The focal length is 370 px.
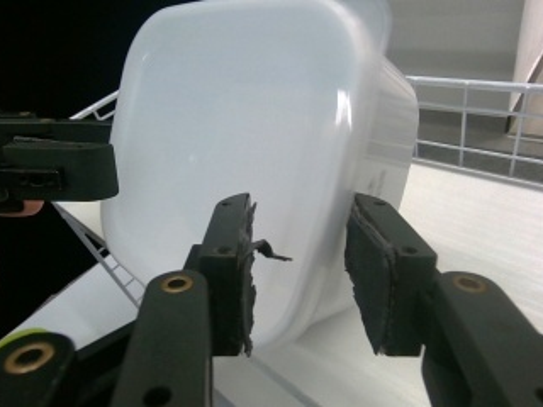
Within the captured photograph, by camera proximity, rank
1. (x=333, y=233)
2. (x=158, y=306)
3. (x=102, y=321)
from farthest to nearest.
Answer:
(x=102, y=321), (x=333, y=233), (x=158, y=306)

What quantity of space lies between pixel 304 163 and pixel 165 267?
105 mm

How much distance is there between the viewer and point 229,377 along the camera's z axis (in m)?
0.348

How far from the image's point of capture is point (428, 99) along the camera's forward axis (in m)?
1.640

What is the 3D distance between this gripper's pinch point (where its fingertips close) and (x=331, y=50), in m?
0.064

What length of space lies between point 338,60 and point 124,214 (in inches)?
6.16

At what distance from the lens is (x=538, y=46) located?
5.269ft

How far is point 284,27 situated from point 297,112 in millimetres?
38

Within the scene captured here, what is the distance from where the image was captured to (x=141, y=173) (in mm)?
212

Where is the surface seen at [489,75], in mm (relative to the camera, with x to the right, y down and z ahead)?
(839, -493, 1414)

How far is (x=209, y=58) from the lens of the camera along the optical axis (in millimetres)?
184

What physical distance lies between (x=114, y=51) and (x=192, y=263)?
1167mm

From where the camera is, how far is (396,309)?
7.6 cm

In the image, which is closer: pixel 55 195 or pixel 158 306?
pixel 158 306

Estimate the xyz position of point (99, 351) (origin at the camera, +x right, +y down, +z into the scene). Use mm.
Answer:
(-29, 25, 62)

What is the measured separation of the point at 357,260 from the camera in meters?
0.096

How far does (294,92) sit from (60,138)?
0.403ft

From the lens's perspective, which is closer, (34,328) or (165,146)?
(165,146)

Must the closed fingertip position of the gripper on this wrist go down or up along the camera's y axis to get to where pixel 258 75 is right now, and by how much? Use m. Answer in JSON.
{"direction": "up", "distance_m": 0.065}

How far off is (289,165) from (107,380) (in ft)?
0.343

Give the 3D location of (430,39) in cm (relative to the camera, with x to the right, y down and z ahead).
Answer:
(62.8, -64.9, 145.6)

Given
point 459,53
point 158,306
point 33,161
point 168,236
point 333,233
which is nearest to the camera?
point 158,306

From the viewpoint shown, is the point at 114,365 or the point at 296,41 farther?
the point at 296,41

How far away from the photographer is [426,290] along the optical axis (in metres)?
0.073

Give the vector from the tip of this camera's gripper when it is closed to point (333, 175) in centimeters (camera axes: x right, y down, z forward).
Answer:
(1.2, -1.5, 0.6)

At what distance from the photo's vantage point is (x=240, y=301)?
0.078 metres

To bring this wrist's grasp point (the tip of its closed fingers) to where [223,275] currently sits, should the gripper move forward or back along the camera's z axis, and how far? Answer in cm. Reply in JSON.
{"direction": "back", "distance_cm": 3.6}
